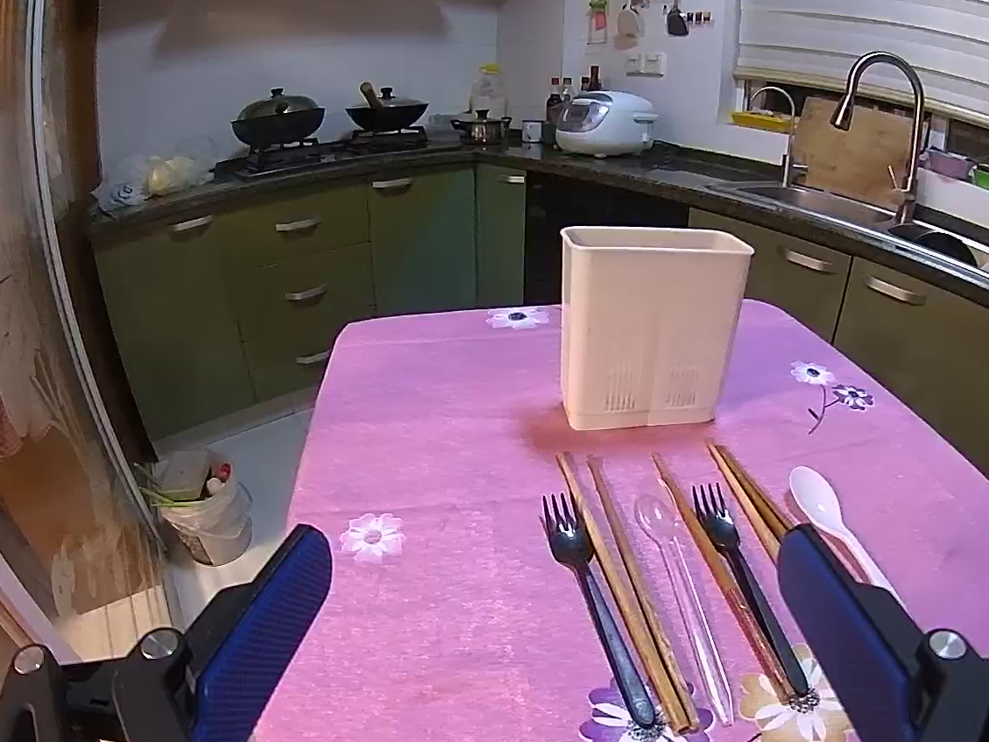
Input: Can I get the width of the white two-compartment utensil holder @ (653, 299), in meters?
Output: 0.138 meters
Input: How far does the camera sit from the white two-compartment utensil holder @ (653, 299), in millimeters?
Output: 391 millimeters
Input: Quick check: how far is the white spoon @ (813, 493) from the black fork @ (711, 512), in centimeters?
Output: 8.3 centimeters
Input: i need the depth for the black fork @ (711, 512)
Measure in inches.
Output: 14.2 inches
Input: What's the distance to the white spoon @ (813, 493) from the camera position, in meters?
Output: 0.362 meters
